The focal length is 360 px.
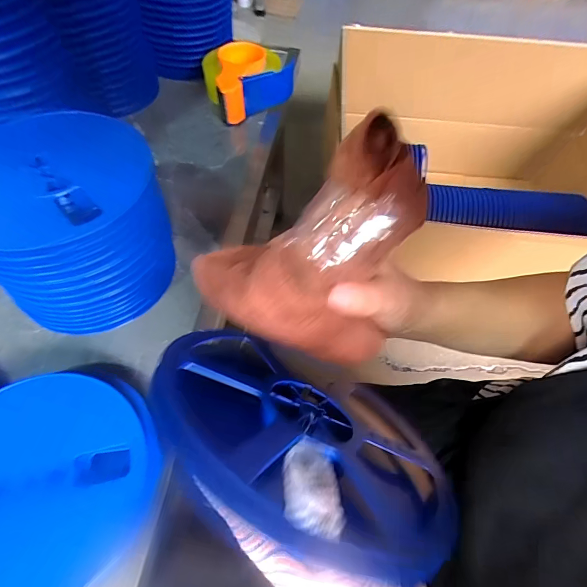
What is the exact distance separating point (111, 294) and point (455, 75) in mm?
927

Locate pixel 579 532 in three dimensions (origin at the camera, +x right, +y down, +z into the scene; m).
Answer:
(0.142, 0.119, 0.181)

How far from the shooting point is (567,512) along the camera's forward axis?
0.19 m

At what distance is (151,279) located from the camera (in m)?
0.42

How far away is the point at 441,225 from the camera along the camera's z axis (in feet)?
1.87

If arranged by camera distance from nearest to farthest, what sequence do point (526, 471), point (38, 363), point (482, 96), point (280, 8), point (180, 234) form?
point (526, 471), point (38, 363), point (180, 234), point (482, 96), point (280, 8)

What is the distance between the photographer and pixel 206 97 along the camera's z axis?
25.69 inches

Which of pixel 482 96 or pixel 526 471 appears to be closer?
pixel 526 471

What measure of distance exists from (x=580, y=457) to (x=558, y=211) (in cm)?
89.8

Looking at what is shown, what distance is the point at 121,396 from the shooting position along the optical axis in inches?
12.69

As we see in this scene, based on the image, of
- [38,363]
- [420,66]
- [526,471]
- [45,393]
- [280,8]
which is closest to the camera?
[526,471]

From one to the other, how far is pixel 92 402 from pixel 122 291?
12.9 centimetres

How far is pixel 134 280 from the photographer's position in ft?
1.34

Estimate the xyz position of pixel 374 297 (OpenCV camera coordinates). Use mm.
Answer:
(52, 3, 234)

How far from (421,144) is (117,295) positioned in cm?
87.1

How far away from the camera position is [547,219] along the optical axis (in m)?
0.90

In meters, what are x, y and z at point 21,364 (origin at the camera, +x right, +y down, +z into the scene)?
(-0.277, 0.072, 0.370)

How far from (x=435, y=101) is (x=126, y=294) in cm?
99.2

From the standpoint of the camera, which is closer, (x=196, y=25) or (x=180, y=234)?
(x=180, y=234)

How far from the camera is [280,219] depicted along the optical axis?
1117 millimetres

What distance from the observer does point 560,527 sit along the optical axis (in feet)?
0.62

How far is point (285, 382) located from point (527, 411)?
159 mm

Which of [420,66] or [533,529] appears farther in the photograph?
[420,66]
